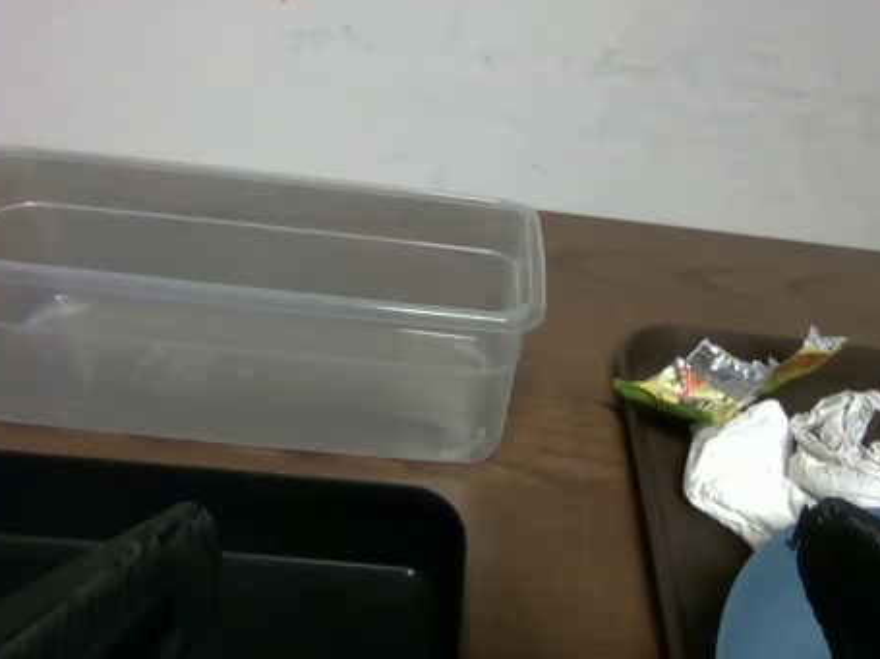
<question>How far forward along the gripper's pointing direction does the plate at (764, 607) sit relative to the gripper's fingertips, in cm?</question>
<answer>9.3 cm</answer>
<question>Does the end effector need a leftward or rightward shift to align with the plate at (764, 607)?</question>
<answer>right</answer>
